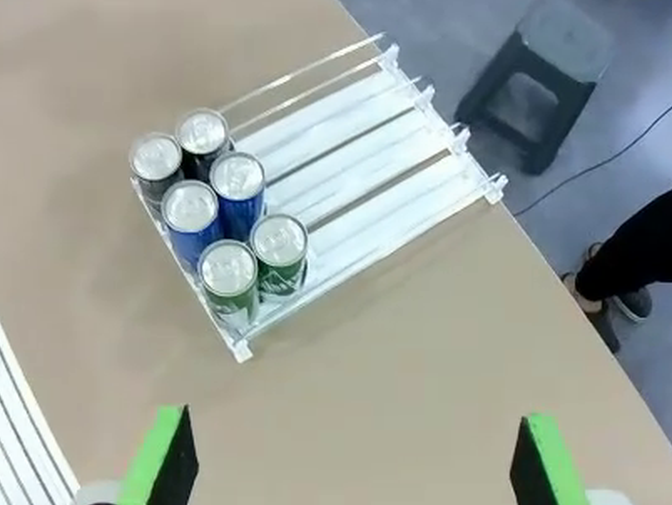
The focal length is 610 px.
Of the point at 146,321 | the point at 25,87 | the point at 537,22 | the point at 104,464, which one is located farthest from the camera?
the point at 537,22

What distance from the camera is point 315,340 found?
64.9cm

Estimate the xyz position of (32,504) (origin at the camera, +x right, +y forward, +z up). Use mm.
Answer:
(-398, 672, -328)

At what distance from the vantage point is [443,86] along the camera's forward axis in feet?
6.181

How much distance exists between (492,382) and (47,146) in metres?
0.613

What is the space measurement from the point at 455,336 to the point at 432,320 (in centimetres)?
3.3

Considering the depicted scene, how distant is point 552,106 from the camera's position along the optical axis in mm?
1858

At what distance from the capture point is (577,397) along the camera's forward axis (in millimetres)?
653

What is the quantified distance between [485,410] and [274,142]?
1.311ft

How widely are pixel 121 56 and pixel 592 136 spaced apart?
5.347ft

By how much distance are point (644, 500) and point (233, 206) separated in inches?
22.89

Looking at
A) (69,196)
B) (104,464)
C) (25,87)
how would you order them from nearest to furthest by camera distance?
(104,464) < (69,196) < (25,87)

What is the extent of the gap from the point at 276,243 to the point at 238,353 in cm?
15.4

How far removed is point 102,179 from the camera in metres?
0.691

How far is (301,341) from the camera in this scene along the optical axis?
648 mm

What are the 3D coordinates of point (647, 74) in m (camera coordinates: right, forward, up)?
(1.191, 2.024, 0.684)

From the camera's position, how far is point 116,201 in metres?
0.683

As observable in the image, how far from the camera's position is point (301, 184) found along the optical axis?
2.320 feet

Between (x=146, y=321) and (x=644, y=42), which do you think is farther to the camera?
(x=644, y=42)

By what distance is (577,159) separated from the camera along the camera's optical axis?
1850 mm

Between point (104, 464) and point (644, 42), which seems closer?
point (104, 464)

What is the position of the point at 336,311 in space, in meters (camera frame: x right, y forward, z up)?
(0.001, 0.663, -0.066)

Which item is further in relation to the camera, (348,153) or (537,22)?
(537,22)
